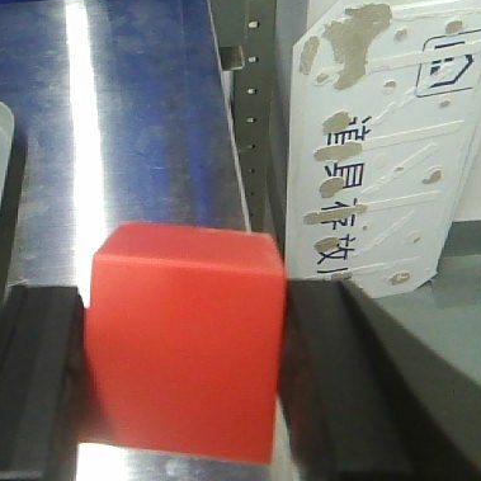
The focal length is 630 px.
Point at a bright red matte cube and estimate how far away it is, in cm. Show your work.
Position in the image: (187, 310)
Opposite edges: (173, 451), (192, 227)
Span in the image = sqrt((192 - 173)**2 + (451 - 227)**2) = 225 px
Actual span ~ 3.8 cm
Distance = focal length * actual span / span in the image = 630 * 3.8 / 225 = 10.6 cm
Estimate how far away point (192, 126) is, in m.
0.401
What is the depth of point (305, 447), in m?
0.090
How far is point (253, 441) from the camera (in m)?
0.102
